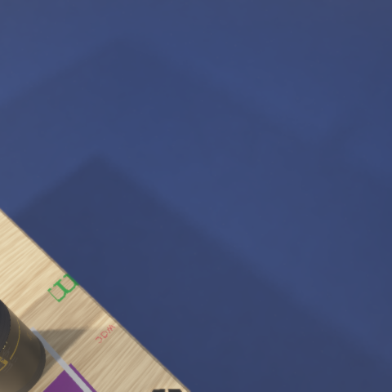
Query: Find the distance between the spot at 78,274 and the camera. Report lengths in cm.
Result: 122.9 cm
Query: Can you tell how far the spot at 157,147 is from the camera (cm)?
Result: 159.1 cm
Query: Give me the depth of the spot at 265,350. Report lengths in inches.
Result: 44.6 in
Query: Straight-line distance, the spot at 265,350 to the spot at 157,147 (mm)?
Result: 894 mm
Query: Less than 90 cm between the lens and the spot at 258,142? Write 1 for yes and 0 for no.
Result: 0
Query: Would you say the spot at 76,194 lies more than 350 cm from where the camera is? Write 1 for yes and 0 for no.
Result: 0
